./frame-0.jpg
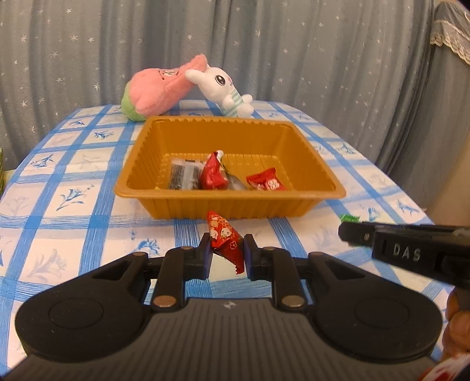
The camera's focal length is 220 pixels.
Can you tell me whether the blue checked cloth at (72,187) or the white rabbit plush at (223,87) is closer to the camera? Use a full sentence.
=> Between the white rabbit plush at (223,87) and the blue checked cloth at (72,187), the nearer to the camera turns out to be the blue checked cloth.
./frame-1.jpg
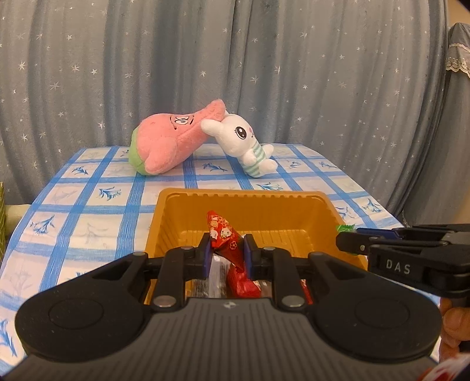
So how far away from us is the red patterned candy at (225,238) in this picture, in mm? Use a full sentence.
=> The camera is separated from the red patterned candy at (225,238) by 141 mm.
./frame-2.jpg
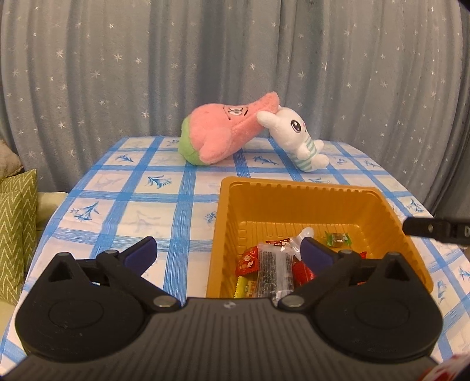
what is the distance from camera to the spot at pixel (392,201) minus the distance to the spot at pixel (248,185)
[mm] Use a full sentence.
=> The additional distance from the camera to the spot at pixel (392,201), beyond the spot at pixel (248,185), is 85 mm.
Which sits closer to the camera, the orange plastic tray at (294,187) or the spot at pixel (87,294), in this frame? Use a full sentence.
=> The orange plastic tray at (294,187) and the spot at pixel (87,294) differ in depth, and the closer of them is the spot at pixel (87,294).
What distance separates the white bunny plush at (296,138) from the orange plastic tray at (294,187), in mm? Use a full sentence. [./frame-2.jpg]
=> The actual distance between the white bunny plush at (296,138) and the orange plastic tray at (294,187) is close to 160 mm.
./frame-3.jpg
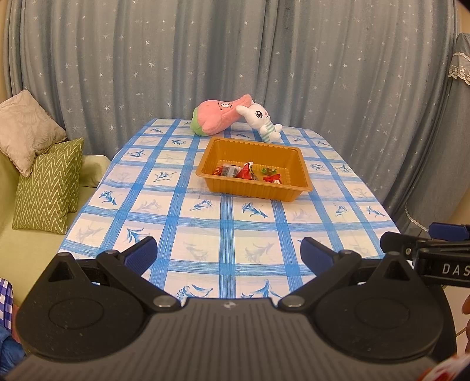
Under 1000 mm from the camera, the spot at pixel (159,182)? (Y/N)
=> Y
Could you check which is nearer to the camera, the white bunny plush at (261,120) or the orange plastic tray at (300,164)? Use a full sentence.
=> Between the white bunny plush at (261,120) and the orange plastic tray at (300,164), the lens is nearest to the orange plastic tray.
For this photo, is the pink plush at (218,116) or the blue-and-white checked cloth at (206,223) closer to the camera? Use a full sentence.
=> In this photo, of the pink plush at (218,116) and the blue-and-white checked cloth at (206,223), the one closer to the camera is the blue-and-white checked cloth.
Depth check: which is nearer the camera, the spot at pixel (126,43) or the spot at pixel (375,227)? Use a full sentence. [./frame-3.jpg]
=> For the spot at pixel (126,43) versus the spot at pixel (375,227), closer to the camera is the spot at pixel (375,227).
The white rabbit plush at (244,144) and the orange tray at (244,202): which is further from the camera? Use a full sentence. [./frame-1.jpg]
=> Comparing the white rabbit plush at (244,144) with the orange tray at (244,202), the object at greater depth is the white rabbit plush.
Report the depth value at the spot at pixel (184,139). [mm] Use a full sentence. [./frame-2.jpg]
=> The camera is separated from the spot at pixel (184,139) by 454 mm.
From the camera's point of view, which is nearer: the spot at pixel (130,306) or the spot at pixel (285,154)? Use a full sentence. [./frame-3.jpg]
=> Of the spot at pixel (130,306) and the spot at pixel (285,154), the shallower in depth is the spot at pixel (130,306).
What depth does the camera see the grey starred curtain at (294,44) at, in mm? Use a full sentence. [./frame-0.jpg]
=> The camera's distance to the grey starred curtain at (294,44) comes out to 711 mm.
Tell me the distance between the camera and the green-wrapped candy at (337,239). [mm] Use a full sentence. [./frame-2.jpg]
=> In camera coordinates, the green-wrapped candy at (337,239) has a depth of 292 mm.
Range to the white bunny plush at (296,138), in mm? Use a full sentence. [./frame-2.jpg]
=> The depth of the white bunny plush at (296,138) is 432 mm.
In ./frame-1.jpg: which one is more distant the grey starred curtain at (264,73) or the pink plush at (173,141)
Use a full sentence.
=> In terms of distance to the camera, between the grey starred curtain at (264,73) and the pink plush at (173,141) the larger belongs to the grey starred curtain.
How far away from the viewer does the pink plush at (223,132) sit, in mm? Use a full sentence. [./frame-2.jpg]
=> The camera's distance to the pink plush at (223,132) comes out to 431 mm.
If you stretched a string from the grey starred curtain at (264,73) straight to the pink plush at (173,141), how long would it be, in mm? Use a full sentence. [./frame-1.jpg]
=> Taking depth into account, the grey starred curtain at (264,73) and the pink plush at (173,141) are 400 mm apart.
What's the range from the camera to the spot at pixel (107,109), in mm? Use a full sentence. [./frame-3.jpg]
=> The spot at pixel (107,109) has a depth from the camera of 942 mm.
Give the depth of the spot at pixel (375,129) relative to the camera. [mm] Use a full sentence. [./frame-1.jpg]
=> The camera is separated from the spot at pixel (375,129) by 898 mm.
